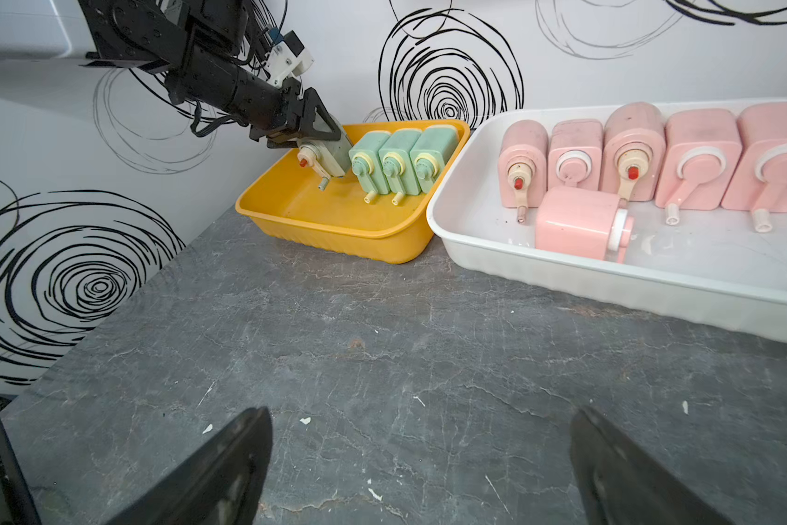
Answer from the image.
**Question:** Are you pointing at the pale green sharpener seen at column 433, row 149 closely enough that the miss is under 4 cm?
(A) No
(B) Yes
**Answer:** (B) Yes

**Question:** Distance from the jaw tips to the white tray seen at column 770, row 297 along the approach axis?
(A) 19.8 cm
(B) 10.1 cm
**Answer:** (B) 10.1 cm

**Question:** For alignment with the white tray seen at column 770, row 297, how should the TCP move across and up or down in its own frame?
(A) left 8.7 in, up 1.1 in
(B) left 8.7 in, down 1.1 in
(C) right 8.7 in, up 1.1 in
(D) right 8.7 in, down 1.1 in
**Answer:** (D) right 8.7 in, down 1.1 in

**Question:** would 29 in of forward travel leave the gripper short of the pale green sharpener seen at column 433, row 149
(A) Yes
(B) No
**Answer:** (B) No

